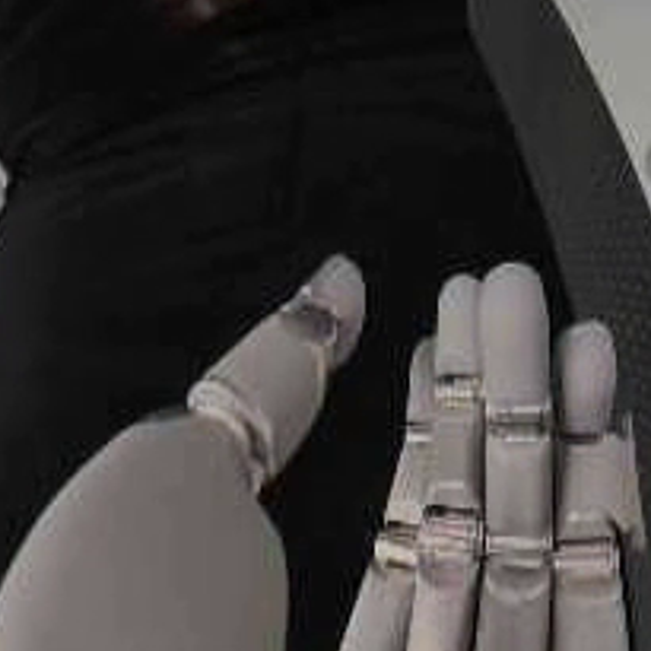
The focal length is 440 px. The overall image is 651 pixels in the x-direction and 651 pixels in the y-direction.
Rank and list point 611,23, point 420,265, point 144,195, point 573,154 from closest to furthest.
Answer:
point 611,23 → point 573,154 → point 420,265 → point 144,195

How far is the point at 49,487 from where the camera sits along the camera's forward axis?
31.93 inches

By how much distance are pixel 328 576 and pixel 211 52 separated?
1.266 m

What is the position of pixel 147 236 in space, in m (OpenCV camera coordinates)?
(-0.455, -0.197, 1.080)

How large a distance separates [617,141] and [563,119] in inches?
3.46

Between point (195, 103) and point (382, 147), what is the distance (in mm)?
666

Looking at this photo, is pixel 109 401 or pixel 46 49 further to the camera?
pixel 46 49

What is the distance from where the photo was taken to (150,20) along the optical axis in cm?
118.7

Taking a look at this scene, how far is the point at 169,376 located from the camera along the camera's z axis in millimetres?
859

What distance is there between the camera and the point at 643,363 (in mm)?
238

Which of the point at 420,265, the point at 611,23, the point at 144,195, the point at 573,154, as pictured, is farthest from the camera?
the point at 144,195

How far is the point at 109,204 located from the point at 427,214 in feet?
2.999

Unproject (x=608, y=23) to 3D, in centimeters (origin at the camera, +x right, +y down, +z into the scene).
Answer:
(17.4, -16.1, 22.5)

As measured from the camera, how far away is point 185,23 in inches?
47.36

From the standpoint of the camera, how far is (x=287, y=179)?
101.8 centimetres

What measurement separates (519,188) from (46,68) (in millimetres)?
1525

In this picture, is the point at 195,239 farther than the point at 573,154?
Yes

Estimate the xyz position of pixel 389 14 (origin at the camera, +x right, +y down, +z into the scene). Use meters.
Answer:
(0.176, -0.709, 1.142)

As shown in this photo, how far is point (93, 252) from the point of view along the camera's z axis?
113.3 centimetres

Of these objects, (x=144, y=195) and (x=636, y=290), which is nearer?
(x=636, y=290)

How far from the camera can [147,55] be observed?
4.209 ft

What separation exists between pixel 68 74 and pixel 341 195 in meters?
1.119

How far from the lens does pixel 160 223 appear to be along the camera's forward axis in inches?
42.82
